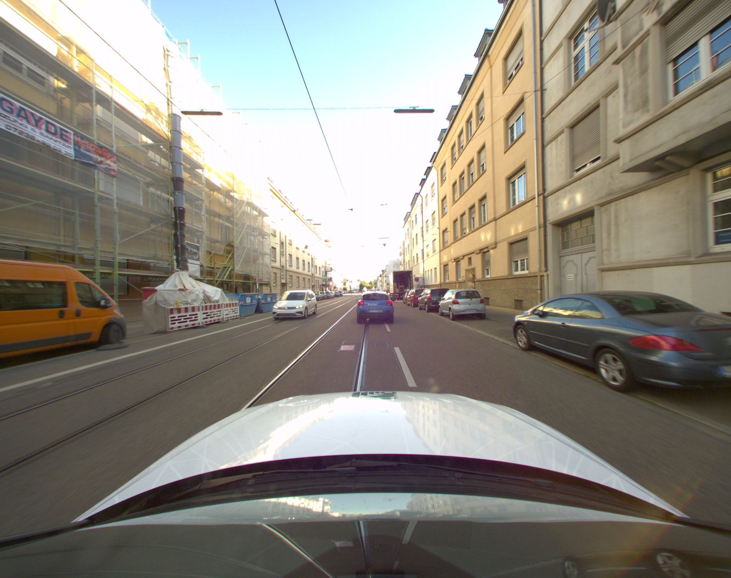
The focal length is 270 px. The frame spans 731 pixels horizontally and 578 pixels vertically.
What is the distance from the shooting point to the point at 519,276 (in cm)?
1381

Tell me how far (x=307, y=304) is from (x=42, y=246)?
34.8 feet

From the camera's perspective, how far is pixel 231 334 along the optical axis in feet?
33.0

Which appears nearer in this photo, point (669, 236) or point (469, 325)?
point (669, 236)

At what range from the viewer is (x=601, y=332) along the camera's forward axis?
172 inches

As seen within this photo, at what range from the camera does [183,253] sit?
14.0m

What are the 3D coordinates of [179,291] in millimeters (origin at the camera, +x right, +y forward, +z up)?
(-8275, 11818, -177)

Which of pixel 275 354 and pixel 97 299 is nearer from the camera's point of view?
pixel 275 354

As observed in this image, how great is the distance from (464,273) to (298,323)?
47.7 ft

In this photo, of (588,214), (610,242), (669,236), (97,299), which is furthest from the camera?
(588,214)

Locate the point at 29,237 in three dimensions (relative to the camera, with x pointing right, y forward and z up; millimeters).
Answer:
(-12422, 9954, 1804)

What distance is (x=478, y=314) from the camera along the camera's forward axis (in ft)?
44.1

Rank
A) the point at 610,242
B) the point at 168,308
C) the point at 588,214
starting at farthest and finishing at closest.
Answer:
the point at 168,308 → the point at 588,214 → the point at 610,242

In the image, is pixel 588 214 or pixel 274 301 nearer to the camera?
pixel 588 214

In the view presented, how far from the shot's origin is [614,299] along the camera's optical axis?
4.61 meters

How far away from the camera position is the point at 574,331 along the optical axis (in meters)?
4.94

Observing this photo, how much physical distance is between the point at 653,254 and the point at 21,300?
15.4 meters

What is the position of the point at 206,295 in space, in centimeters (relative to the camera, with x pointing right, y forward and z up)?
(-792, 1318, -40)

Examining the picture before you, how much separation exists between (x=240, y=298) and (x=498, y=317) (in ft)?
57.0

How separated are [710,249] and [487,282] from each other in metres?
11.5

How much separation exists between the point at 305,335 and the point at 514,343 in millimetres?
6428

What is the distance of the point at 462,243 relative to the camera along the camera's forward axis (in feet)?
72.8

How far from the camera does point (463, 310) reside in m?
12.9
